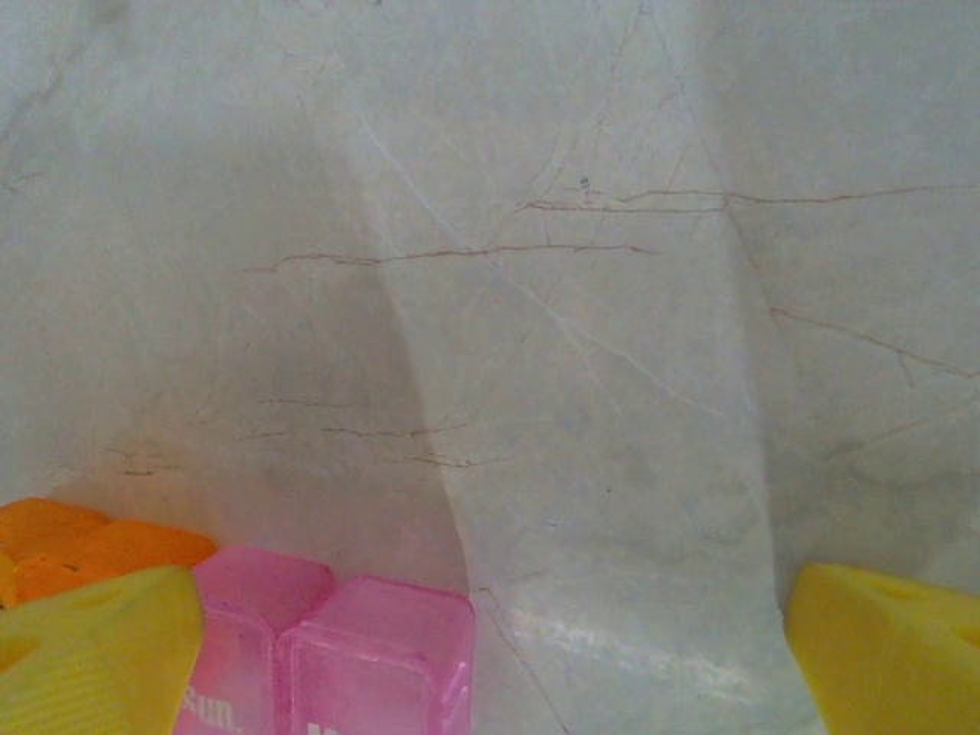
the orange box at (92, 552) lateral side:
left
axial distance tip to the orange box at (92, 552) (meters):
0.018
